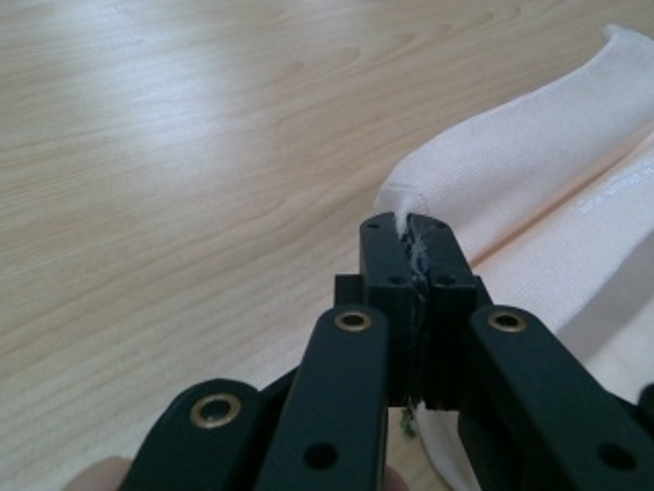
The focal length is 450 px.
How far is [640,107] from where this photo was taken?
15.3 centimetres

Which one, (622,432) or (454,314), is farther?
(454,314)

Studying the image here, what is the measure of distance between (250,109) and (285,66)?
48mm

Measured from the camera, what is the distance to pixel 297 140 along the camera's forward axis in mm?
228

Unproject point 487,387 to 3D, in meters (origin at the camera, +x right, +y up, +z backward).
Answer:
(0.024, -0.021, -0.065)

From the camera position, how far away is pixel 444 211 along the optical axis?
114 millimetres

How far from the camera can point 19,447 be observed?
0.136 meters

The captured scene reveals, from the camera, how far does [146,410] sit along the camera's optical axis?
144 millimetres

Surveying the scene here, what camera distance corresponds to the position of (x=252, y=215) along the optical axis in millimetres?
196

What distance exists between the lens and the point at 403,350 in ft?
0.268

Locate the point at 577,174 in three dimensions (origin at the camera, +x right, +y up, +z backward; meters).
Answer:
(0.080, 0.022, -0.135)

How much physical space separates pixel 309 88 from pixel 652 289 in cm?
20.1

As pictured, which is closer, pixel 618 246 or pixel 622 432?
pixel 622 432

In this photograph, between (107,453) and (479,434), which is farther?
(107,453)

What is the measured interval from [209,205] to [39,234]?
65 mm

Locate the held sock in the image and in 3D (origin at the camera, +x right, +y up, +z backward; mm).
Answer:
(589,162), at (85, 27, -137)

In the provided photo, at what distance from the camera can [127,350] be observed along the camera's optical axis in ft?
0.510
